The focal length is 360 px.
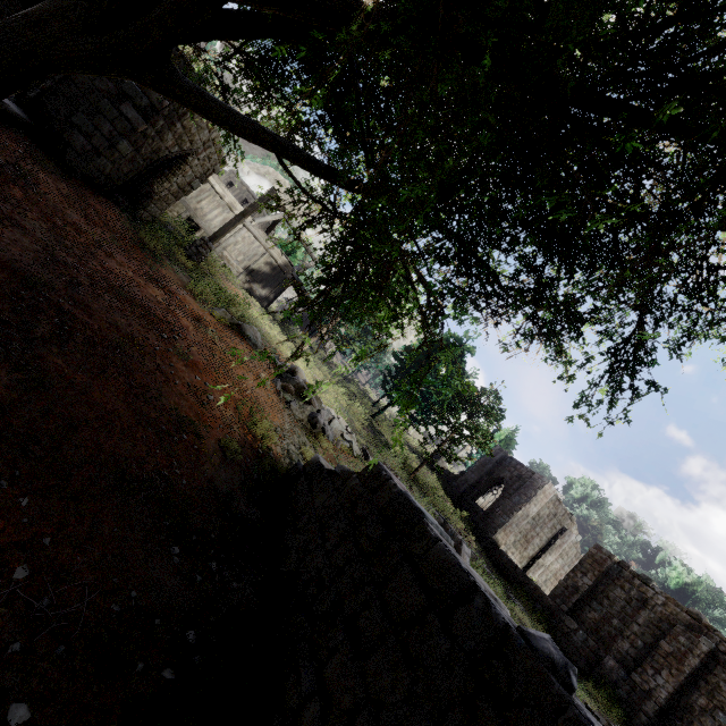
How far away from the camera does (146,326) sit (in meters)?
7.51

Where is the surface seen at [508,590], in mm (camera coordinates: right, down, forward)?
(8351, 13031, 20797)

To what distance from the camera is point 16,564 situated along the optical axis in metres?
3.01

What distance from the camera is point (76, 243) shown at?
26.4 feet

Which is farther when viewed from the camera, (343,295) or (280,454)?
(280,454)

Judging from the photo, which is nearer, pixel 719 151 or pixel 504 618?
pixel 719 151

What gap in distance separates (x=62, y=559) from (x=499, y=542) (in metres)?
28.1

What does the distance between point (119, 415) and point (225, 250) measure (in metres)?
24.3

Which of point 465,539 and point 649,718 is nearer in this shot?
point 649,718

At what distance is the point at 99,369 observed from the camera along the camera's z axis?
210 inches

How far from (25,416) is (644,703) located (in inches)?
953

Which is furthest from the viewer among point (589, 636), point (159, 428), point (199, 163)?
point (589, 636)

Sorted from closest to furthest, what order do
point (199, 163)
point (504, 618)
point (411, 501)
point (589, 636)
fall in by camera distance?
point (504, 618) → point (411, 501) → point (199, 163) → point (589, 636)

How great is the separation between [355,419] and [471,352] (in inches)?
555

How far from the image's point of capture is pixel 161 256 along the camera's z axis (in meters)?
12.0

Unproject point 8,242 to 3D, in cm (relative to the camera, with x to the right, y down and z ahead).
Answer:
(-574, -196, 588)

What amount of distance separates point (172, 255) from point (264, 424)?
8057 millimetres

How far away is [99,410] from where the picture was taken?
480 centimetres

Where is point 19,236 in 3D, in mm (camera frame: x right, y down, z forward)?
(-5993, -2209, 6340)

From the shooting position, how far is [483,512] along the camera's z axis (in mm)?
27891

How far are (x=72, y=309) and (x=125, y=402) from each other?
6.33 ft

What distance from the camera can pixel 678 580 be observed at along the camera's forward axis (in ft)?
152

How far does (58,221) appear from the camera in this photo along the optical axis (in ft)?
26.6
